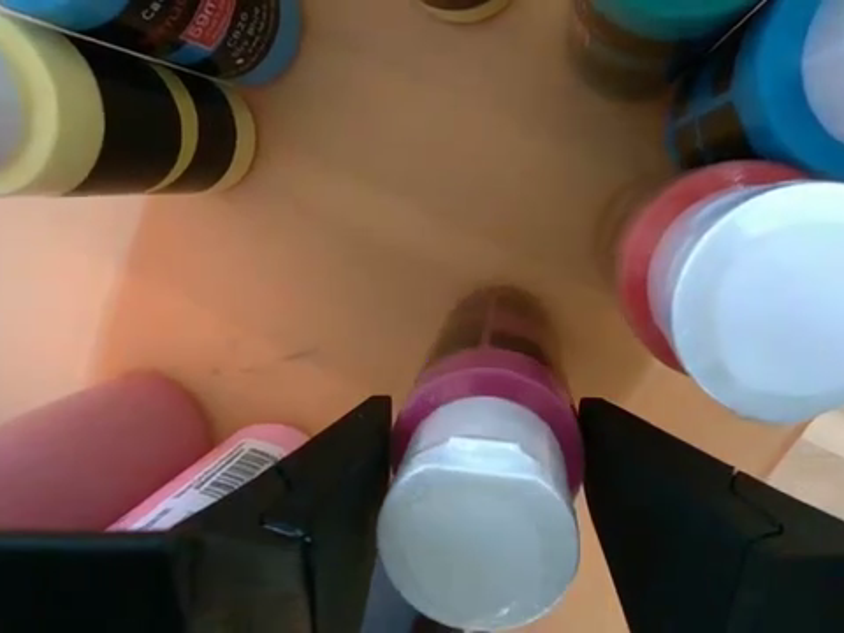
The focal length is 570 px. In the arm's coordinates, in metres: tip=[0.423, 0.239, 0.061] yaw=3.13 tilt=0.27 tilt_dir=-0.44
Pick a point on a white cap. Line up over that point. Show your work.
White cap: pixel (482, 414)
Where the gripper would land: (483, 421)
Error right in the picture: about 0.004 m
Error up in the picture: about 0.011 m
Picture right, in the arm's axes = (cos(yaw), sin(yaw)) = (cos(3.13), sin(3.13)) = (-1.000, 0.012)
Picture up, in the arm's axes = (-sin(yaw), cos(yaw)) = (-0.012, -1.000)
Move = error right * picture right + error up * picture up = 0.004 * (-1.000, 0.012) + 0.011 * (-0.012, -1.000) = (-0.004, -0.011) m
Target = tip + move = (0.423, 0.239) + (-0.004, -0.011) = (0.419, 0.228) m
Length of the move = sqrt((-0.004)^2 + (-0.011)^2) = 0.012 m
Lined up before moving (within 0.02 m)? 0.012 < 0.02, so yes
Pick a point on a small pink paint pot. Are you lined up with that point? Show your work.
Small pink paint pot: pixel (477, 526)
Where the gripper would land: (483, 421)
Error right in the picture: about 0.006 m
Error up in the picture: about 0.002 m
Picture right, in the arm's axes = (cos(yaw), sin(yaw)) = (cos(3.13), sin(3.13)) = (-1.000, 0.012)
Picture up, in the arm's axes = (-sin(yaw), cos(yaw)) = (-0.012, -1.000)
Move = error right * picture right + error up * picture up = 0.006 * (-1.000, 0.012) + 0.002 * (-0.012, -1.000) = (-0.006, -0.002) m
Target = tip + move = (0.423, 0.239) + (-0.006, -0.002) = (0.417, 0.237) m
Length of the move = sqrt((-0.006)^2 + (-0.002)^2) = 0.006 m
Lined up (within 0.02 m)? 0.006 < 0.02, so yes
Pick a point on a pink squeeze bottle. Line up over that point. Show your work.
Pink squeeze bottle: pixel (30, 466)
Where the gripper would land: (483, 421)
Error right in the picture: about -0.112 m
Error up in the picture: about -0.022 m
Picture right, in the arm's axes = (cos(yaw), sin(yaw)) = (cos(3.13), sin(3.13)) = (-1.000, 0.012)
Picture up, in the arm's axes = (-sin(yaw), cos(yaw)) = (-0.012, -1.000)
Move = error right * picture right + error up * picture up = -0.112 * (-1.000, 0.012) + (-0.022) * (-0.012, -1.000) = (0.112, 0.021) m
Target = tip + move = (0.423, 0.239) + (0.112, 0.021) = (0.535, 0.260) m
Length of the move = sqrt(0.112^2 + 0.021^2) = 0.114 m
Lined up before moving (within 0.02 m)? 0.114 >= 0.02, so no
